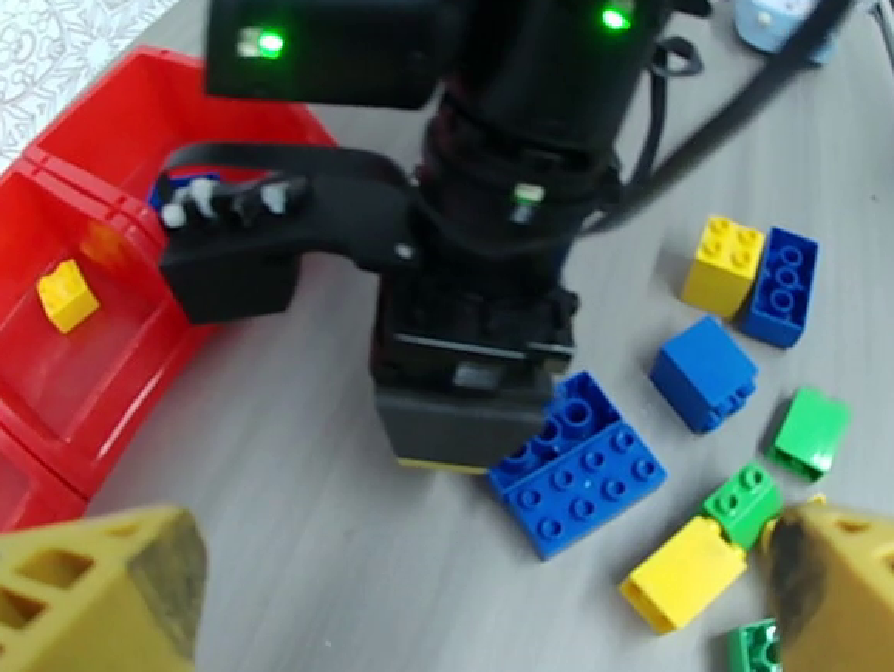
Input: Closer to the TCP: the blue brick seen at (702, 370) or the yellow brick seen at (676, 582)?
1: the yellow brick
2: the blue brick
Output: 1
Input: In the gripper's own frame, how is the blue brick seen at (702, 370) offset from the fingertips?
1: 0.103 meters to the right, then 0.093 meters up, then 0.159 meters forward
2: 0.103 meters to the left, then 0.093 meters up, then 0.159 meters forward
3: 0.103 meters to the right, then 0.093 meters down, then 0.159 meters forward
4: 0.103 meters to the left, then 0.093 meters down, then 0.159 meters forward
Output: 3
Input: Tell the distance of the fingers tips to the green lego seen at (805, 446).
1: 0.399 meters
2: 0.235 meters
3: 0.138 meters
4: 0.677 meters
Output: 2
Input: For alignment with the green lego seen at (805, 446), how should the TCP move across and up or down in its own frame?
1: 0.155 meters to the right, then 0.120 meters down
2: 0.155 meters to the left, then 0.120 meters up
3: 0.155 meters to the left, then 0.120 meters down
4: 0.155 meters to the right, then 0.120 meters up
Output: 1
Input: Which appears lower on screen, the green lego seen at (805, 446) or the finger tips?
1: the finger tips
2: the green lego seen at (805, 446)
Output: 1
